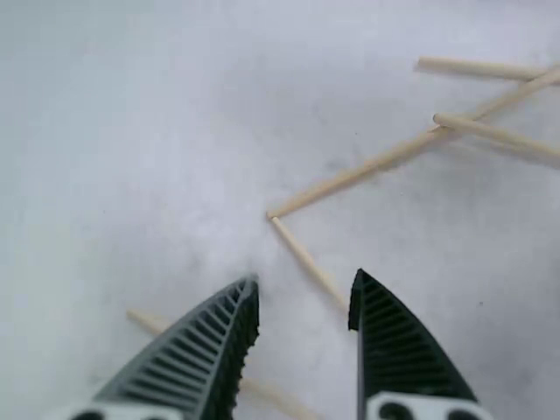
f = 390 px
What's the depth to the surface at <185, 309>? -> roughly 7 inches
Estimate depth: the surface at <420, 35>. -> roughly 9 inches
Find the distance between the surface at <412, 395> and the camera. -> roughly 3 inches
How far apart are the surface at <248, 395> and the surface at <185, 309> in real space, point to point? -> roughly 2 inches
What distance separates the surface at <412, 395> from the surface at <40, 241>? -> roughly 9 inches
Measure the straight-line distance from the surface at <498, 206> to the surface at <420, 35>. -> roughly 4 inches
does the surface at <498, 206> sit further than 20 inches away from the lens -> no
